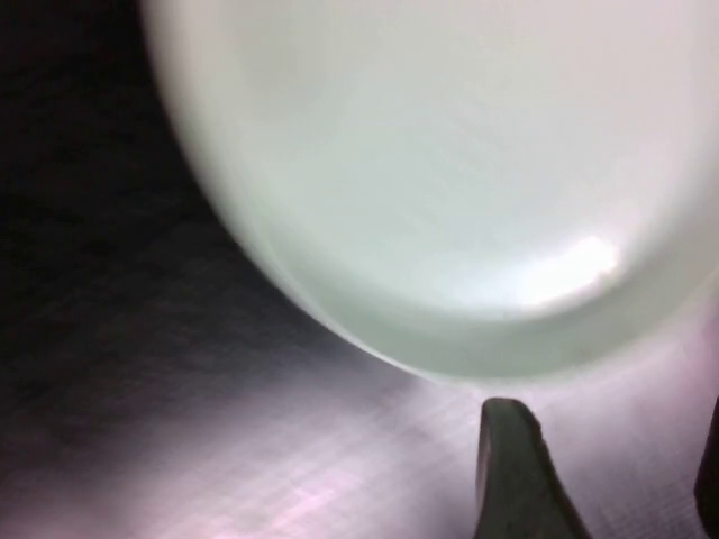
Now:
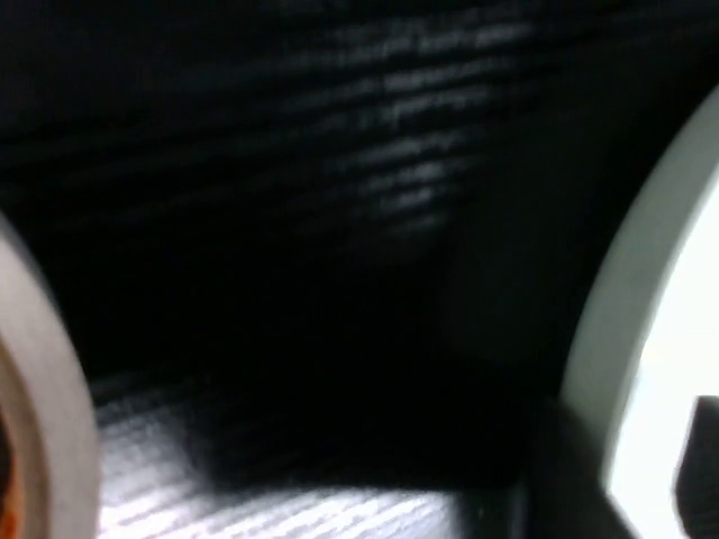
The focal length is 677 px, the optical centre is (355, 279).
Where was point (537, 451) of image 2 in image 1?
on the gripper
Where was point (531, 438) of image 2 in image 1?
on the gripper
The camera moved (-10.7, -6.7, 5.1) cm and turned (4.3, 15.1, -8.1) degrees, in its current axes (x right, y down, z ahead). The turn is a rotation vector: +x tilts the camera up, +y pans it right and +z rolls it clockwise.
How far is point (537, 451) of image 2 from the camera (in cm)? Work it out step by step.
Same point in image 1: it moves with the camera, so can't triangulate
Depth ≈ 9.3 cm
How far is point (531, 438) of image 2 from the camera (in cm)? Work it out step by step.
Same point in image 1: it moves with the camera, so can't triangulate
Depth ≈ 9.7 cm
